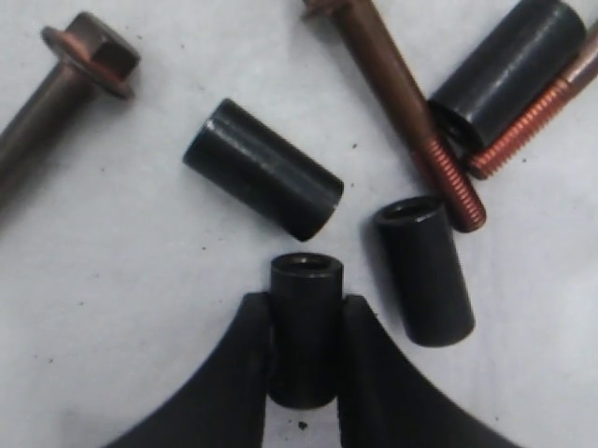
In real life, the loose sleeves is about 3 cm long.
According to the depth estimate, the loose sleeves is 10 cm from the camera.
